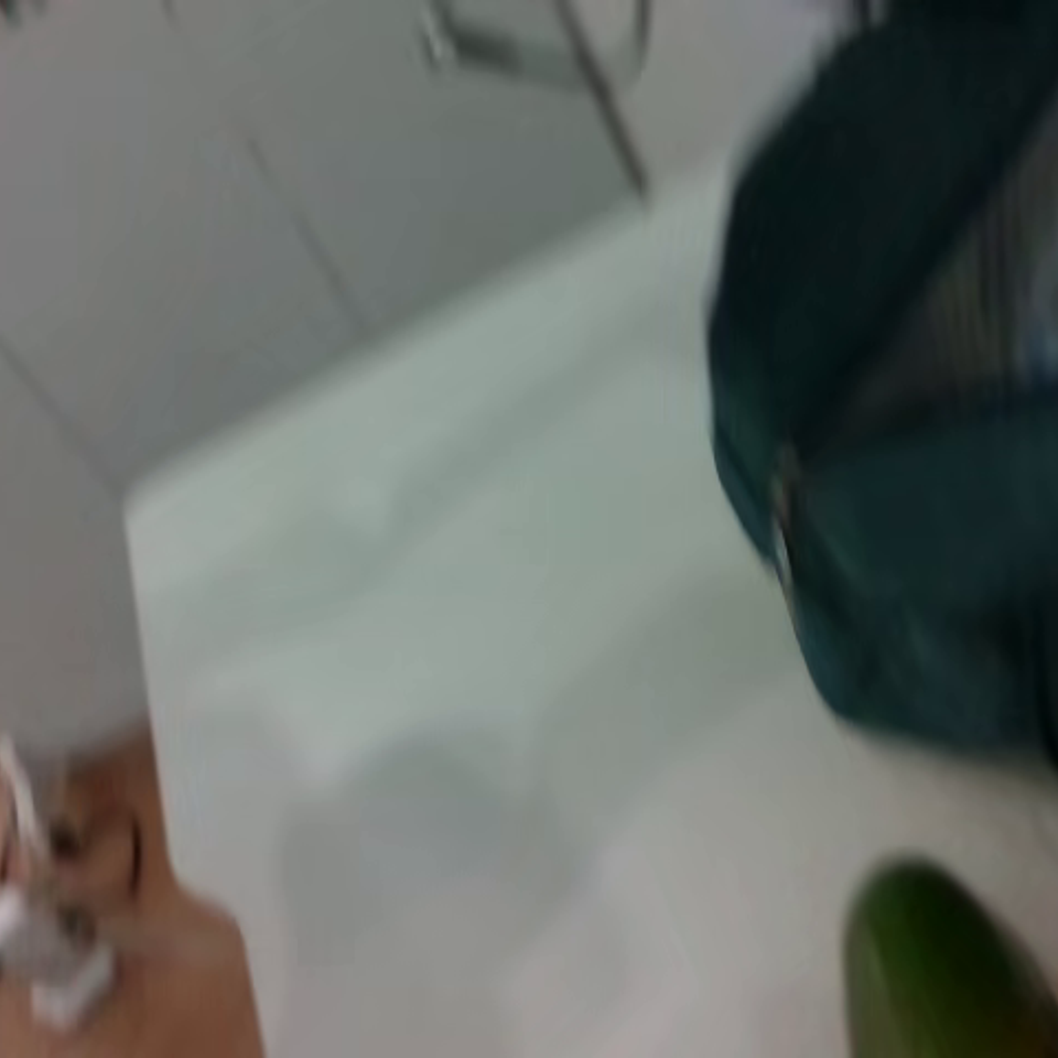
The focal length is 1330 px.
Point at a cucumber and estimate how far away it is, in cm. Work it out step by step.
Position in the image: (944, 986)
Endpoints: (845, 959), (1030, 959)
Size in the image = 1030 − 845 = 185 px
True size ≈ 4.6 cm
Distance = focal length × true size ÷ size in the image = 1330 × 4.6 ÷ 185 = 33.1 cm
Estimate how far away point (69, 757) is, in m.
1.97
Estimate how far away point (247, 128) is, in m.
1.55
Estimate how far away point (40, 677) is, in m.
1.88
